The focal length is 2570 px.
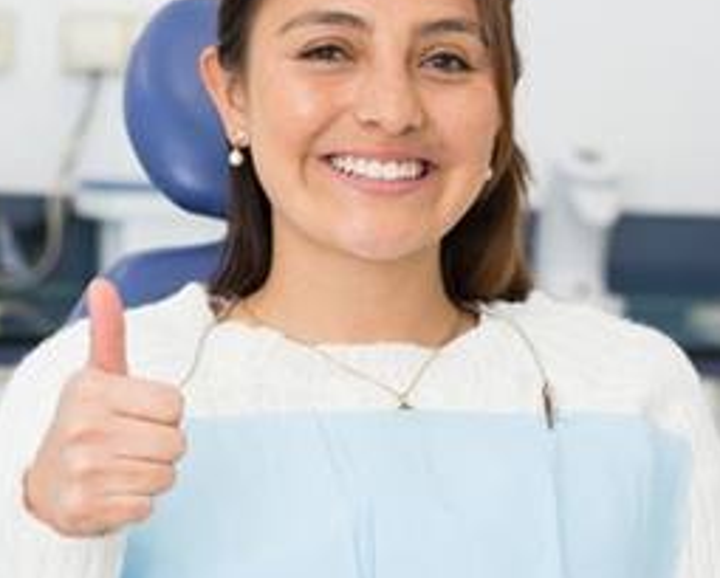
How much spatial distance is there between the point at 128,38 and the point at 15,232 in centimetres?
26

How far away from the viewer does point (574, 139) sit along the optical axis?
3.15 m

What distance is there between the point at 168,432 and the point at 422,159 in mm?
449

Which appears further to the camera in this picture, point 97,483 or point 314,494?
point 314,494

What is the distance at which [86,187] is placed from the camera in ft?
9.36

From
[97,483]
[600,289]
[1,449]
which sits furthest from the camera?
[600,289]

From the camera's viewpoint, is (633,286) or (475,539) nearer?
(475,539)

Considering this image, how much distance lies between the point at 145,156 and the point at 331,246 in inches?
8.6

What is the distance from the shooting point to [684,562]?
1.71 meters

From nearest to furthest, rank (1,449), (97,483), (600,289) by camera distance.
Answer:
1. (97,483)
2. (1,449)
3. (600,289)

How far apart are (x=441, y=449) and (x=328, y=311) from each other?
14cm

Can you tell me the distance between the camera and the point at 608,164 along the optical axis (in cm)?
310

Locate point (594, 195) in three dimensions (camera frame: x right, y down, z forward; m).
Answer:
(0.27, -0.11, 2.98)

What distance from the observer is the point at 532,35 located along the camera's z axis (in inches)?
123

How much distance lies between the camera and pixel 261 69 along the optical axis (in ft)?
5.74

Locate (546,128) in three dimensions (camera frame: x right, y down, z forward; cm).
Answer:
(23, -20, 314)

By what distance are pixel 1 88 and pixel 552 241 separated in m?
0.67

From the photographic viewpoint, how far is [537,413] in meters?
1.72

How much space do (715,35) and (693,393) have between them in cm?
148

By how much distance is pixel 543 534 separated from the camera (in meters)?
1.65

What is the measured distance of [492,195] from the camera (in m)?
1.87

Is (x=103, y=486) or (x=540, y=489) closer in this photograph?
(x=103, y=486)

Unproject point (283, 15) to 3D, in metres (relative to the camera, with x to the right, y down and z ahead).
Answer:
(-0.05, -0.18, 1.73)
